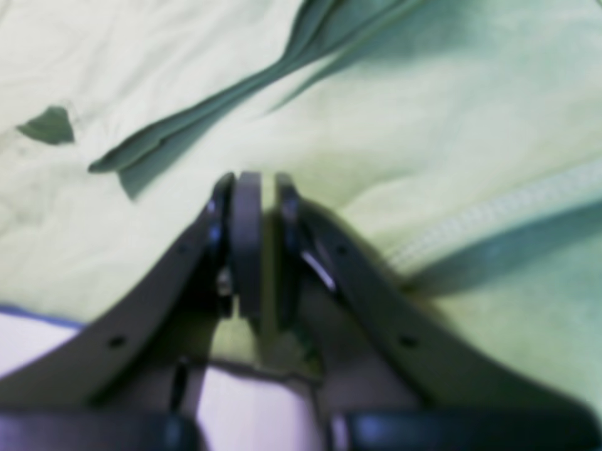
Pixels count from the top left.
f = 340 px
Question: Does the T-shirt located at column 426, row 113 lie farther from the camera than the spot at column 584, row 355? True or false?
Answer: True.

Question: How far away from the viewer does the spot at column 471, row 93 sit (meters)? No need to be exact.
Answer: 0.11 metres.

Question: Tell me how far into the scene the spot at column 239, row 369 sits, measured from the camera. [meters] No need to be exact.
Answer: 0.11 metres.

